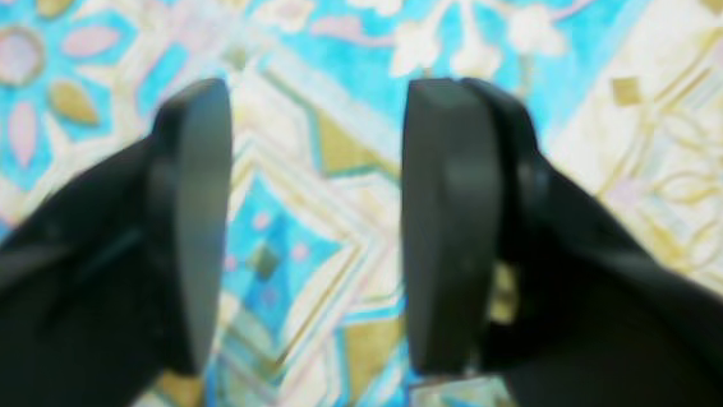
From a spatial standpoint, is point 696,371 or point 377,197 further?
point 377,197

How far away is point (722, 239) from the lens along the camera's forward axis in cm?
17.6

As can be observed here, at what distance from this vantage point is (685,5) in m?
0.183

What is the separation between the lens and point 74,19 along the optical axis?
7.57 inches

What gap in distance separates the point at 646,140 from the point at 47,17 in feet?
0.549

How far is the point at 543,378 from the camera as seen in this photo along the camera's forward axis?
0.092 m

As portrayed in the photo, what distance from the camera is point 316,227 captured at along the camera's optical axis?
18.2cm

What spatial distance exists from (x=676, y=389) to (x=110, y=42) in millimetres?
171

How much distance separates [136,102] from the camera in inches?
7.41

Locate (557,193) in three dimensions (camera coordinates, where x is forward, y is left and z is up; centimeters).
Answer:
(9.0, -2.5, 0.1)

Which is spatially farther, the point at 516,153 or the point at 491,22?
the point at 491,22

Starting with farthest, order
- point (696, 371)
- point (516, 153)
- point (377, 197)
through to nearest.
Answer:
point (377, 197) → point (516, 153) → point (696, 371)

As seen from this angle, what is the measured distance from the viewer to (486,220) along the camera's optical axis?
0.087m

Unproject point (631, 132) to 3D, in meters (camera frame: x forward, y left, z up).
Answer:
(0.180, -0.069, 0.019)

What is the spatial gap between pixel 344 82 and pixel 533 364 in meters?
0.110

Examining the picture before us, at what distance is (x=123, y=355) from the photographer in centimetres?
9.1

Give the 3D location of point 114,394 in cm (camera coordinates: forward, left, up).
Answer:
(9.2, 3.3, -2.5)

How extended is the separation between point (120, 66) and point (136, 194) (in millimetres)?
115

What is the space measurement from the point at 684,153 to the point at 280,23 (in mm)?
111

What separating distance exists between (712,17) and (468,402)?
118mm

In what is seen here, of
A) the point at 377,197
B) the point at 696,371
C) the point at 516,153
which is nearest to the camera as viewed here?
the point at 696,371

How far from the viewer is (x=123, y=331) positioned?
3.55 inches
